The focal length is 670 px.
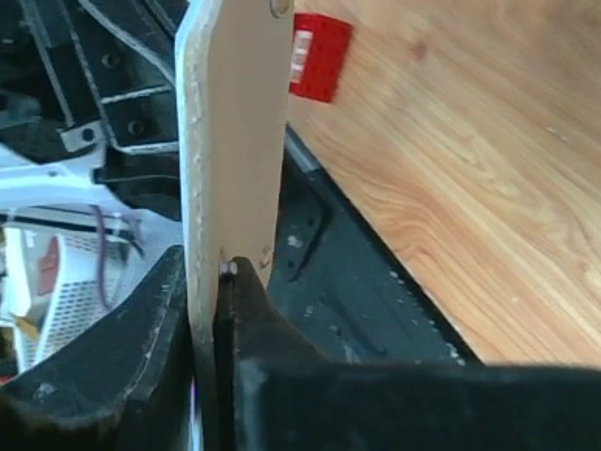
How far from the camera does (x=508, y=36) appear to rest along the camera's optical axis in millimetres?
371

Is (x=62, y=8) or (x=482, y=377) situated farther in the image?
(x=62, y=8)

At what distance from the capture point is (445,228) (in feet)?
1.301

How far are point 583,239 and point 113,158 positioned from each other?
0.320 meters

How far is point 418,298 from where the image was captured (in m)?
0.411

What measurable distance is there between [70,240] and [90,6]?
26.57 inches

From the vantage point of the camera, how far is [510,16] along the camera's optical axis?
0.373 metres

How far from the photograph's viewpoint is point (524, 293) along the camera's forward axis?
344mm

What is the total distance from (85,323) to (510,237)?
722mm

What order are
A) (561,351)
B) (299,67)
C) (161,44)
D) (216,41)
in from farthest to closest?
(299,67), (561,351), (161,44), (216,41)

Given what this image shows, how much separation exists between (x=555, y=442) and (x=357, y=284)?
1.411 ft

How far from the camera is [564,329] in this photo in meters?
0.322

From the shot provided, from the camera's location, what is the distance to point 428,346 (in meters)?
0.398

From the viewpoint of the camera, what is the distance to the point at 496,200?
1.203ft

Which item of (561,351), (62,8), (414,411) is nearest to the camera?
(414,411)

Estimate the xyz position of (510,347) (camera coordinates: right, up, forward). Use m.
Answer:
(0.104, -0.060, 0.348)

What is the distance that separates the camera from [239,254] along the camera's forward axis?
137mm

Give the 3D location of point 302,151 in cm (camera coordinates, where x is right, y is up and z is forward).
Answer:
(0.1, 6.2, 55.4)

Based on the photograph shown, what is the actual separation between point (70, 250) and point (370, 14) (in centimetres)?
55.1

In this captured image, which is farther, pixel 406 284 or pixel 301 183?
pixel 301 183

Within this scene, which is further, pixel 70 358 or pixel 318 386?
pixel 70 358

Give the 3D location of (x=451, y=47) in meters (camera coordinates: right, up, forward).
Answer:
(0.092, 0.110, 0.412)

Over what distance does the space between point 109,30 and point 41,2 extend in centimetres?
3.0
